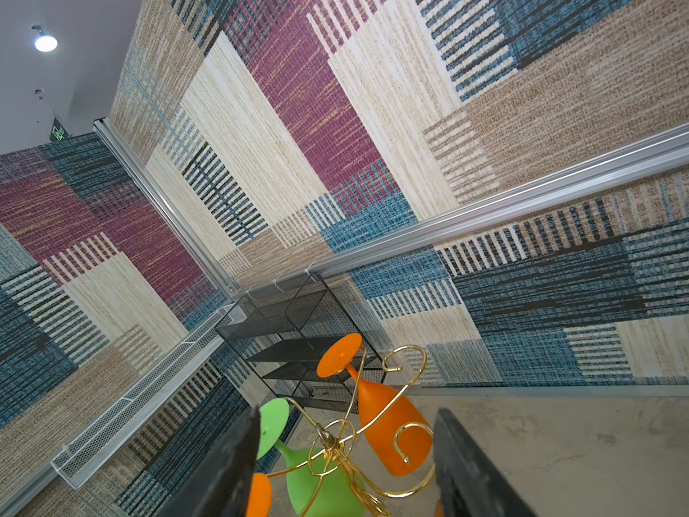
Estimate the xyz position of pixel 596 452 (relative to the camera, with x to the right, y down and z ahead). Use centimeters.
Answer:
(37.6, 27.1, 45.2)

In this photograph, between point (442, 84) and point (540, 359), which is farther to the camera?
point (540, 359)

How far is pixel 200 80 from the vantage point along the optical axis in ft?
1.890

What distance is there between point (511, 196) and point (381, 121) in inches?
8.58

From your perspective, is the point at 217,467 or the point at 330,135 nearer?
the point at 217,467

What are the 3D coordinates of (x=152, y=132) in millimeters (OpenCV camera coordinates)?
(-459, -282, 726)

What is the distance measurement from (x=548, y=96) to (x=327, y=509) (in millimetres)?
538

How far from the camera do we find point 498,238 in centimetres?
50.0

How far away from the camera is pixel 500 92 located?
15.30 inches

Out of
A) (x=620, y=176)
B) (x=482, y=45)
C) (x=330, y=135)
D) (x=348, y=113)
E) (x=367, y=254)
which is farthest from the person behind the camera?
(x=367, y=254)

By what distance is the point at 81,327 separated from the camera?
679 mm

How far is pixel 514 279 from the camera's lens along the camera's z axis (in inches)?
20.68

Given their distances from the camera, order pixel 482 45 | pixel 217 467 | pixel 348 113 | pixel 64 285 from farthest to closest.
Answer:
pixel 64 285
pixel 348 113
pixel 482 45
pixel 217 467

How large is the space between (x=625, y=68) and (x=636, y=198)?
0.153 meters

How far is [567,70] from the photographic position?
35.0 centimetres

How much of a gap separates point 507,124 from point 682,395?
1.515ft

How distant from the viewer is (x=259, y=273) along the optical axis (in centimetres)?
84.7

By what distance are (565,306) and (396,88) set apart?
16.94 inches

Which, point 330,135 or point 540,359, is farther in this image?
point 540,359

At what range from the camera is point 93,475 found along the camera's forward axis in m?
0.637

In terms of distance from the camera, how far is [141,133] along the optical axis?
2.466ft

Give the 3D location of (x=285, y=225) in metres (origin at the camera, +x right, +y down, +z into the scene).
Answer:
(-0.136, -0.071, 0.696)

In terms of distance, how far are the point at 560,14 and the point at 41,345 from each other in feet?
3.269
